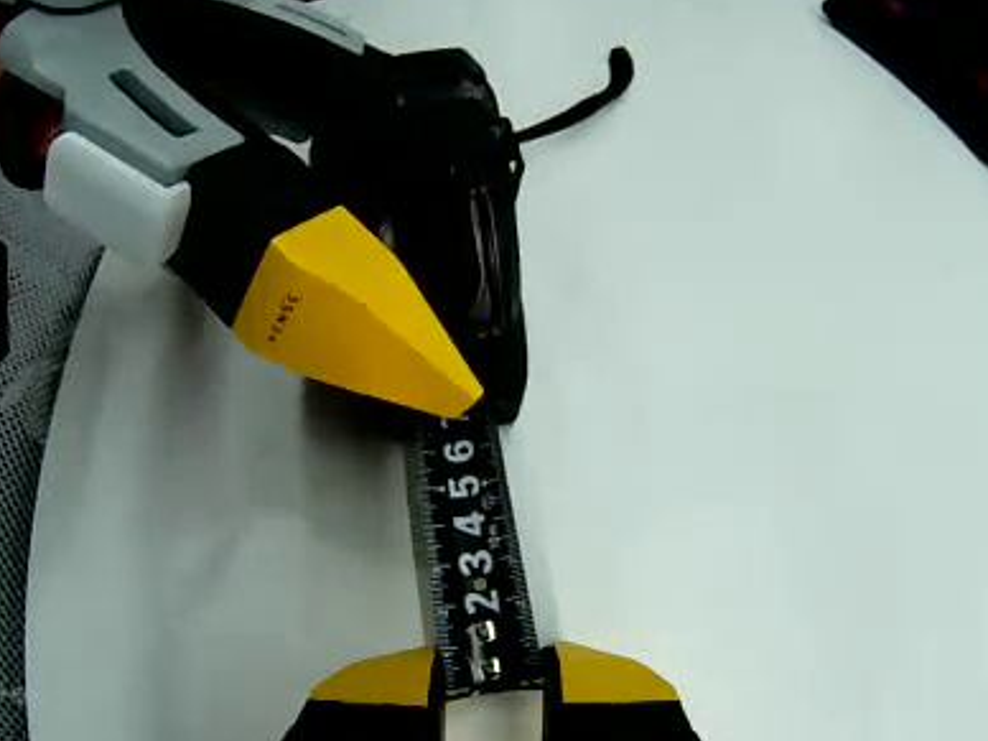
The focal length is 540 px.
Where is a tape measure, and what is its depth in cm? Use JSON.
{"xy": [469, 558], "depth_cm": 11.5}
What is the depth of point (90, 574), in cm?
13.4
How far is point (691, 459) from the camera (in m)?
0.15
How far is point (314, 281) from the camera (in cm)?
10.0
